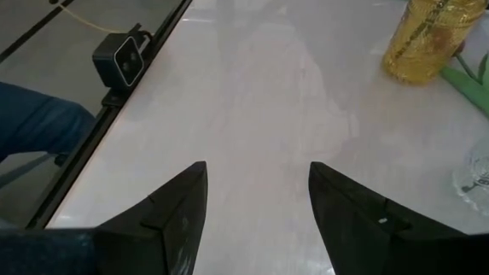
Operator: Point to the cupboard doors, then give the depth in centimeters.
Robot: cupboard doors not found
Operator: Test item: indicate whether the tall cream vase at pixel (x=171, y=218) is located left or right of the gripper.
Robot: not in frame
